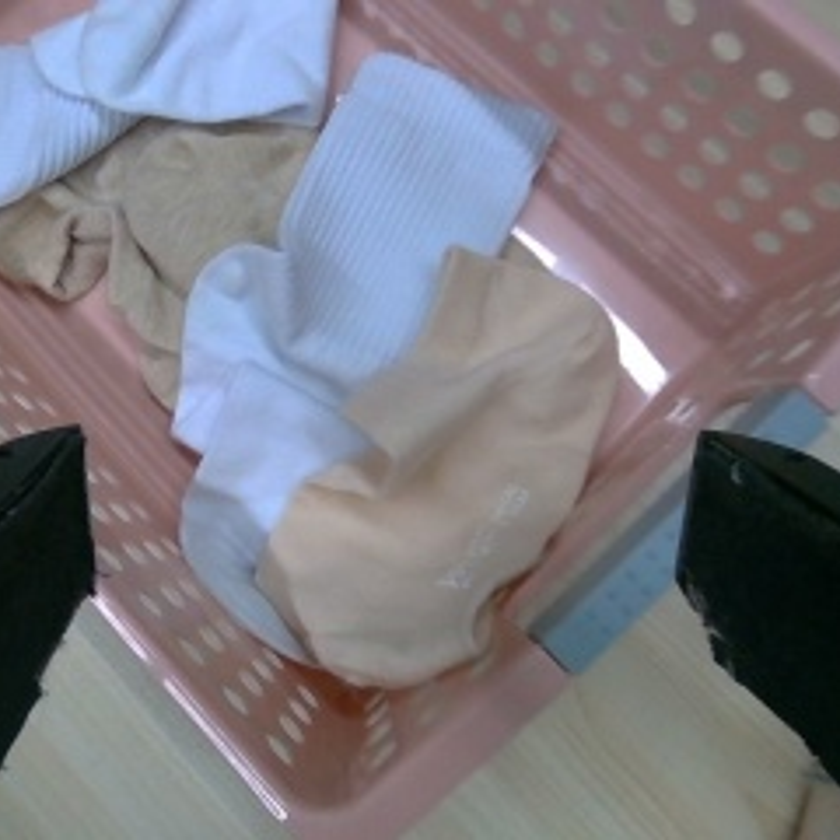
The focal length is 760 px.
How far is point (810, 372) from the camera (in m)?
0.16
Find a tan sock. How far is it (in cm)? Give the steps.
Location: (418, 523)
Edges: (331, 666), (564, 283)
Apparent size = √((564 - 331)² + (666 - 283)²) = 448 px
Physical size ≈ 13.8 cm
Distance from the camera = focal length × physical size / apparent size = 760 × 13.8 / 448 = 23.4 cm
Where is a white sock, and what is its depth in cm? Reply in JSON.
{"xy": [26, 131], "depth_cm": 25.6}
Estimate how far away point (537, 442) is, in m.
0.23
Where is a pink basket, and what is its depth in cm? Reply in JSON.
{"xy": [764, 208], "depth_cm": 21.8}
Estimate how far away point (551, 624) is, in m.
0.16
